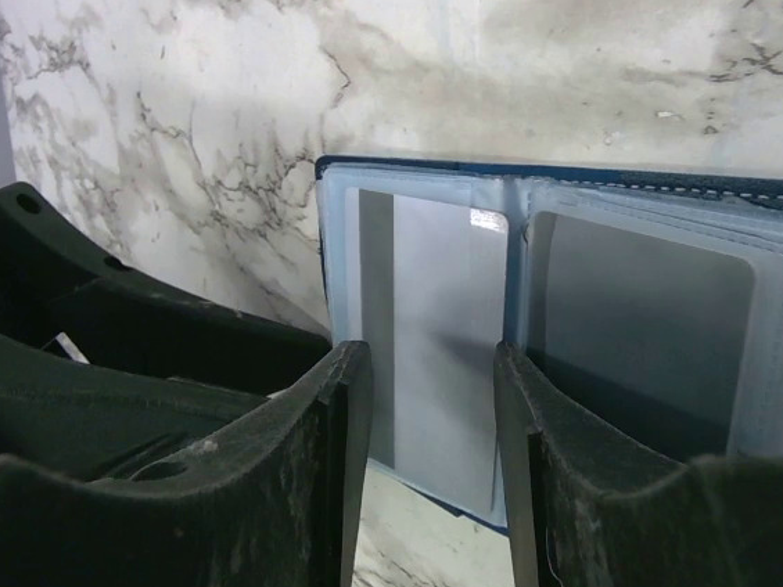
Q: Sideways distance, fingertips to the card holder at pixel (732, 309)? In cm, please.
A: right 5.7 cm
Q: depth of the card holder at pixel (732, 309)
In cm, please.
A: about 11.1 cm
